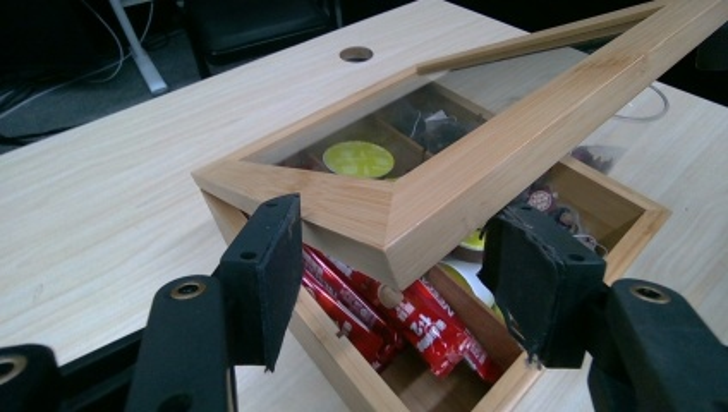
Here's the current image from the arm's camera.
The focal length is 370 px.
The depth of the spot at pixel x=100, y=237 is 33 cm.
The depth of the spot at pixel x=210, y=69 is 112 cm.
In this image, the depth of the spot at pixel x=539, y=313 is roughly 7 cm.
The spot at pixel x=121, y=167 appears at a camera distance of 39 cm.
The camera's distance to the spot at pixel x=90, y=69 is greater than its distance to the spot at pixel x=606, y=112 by 165 cm.
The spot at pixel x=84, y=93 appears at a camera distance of 169 cm.
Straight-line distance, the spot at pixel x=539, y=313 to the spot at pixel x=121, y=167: 44 cm.
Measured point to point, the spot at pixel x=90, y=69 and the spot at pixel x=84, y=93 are 15 cm apart.
